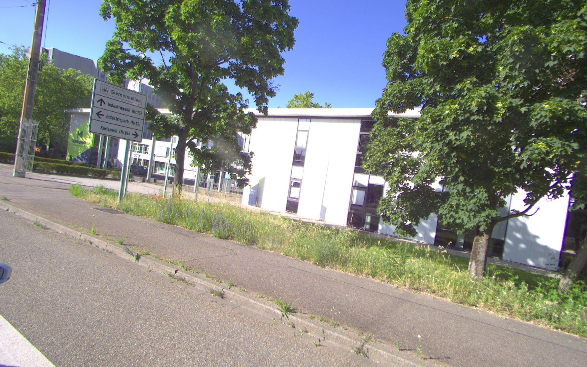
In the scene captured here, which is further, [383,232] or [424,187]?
[383,232]

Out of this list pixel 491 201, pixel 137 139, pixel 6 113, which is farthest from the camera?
pixel 6 113

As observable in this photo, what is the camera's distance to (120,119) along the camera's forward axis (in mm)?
11026

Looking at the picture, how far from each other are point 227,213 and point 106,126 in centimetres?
584

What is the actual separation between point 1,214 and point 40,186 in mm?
9098

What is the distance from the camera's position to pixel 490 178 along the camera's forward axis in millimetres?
6186

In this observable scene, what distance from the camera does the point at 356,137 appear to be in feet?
72.6

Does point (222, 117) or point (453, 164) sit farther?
point (222, 117)

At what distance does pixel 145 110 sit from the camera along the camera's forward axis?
11848mm

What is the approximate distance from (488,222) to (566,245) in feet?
52.8

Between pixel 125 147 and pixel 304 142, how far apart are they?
7122 cm

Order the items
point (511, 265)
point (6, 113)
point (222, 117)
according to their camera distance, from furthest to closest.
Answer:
point (6, 113), point (511, 265), point (222, 117)

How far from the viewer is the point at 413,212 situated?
350 inches

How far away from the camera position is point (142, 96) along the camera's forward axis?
1159 cm

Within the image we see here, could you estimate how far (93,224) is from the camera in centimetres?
741

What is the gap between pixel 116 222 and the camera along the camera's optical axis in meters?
8.17

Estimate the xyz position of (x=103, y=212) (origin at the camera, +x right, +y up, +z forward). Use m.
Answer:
(-6.48, -0.68, 10.20)

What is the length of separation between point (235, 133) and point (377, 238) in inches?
376

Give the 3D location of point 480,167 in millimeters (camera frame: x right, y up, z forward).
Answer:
(3667, 453, 5958)

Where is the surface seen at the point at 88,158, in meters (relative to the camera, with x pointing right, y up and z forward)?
(-30.56, 4.75, 44.77)

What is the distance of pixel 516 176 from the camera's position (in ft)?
19.6

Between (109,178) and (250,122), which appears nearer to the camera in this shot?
(250,122)

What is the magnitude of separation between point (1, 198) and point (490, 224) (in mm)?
14050
